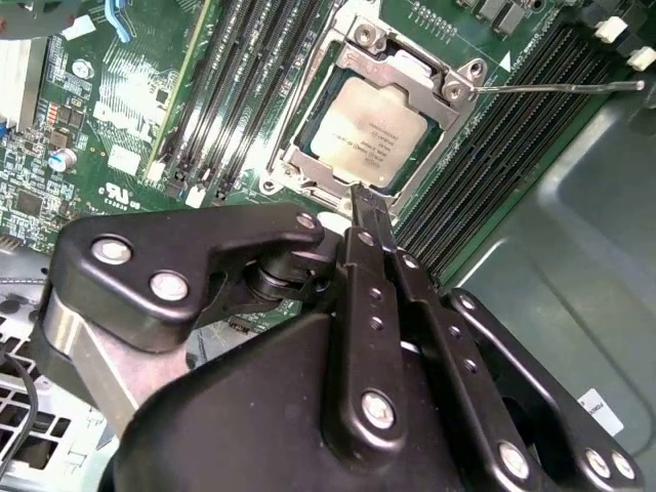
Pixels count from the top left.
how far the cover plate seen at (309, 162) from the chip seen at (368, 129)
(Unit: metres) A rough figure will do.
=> Approximately 0.03 m.
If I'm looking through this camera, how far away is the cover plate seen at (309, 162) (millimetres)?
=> 189 mm.
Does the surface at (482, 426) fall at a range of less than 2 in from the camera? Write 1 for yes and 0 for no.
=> 0
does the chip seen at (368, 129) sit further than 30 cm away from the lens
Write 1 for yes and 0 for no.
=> 0
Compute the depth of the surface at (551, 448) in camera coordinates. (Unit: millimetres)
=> The camera is 88 mm from the surface at (551, 448).
